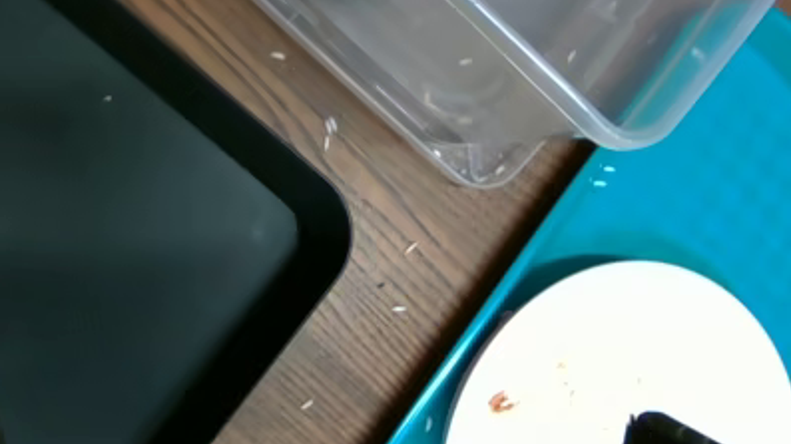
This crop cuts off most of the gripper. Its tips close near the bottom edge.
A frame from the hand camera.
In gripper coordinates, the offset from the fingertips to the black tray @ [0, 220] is 116 mm to the left, 37 mm down and 142 mm forward.
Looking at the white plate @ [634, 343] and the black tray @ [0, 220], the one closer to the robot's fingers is the black tray.
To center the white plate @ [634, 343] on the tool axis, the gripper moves 149 mm to the right and 116 mm down.
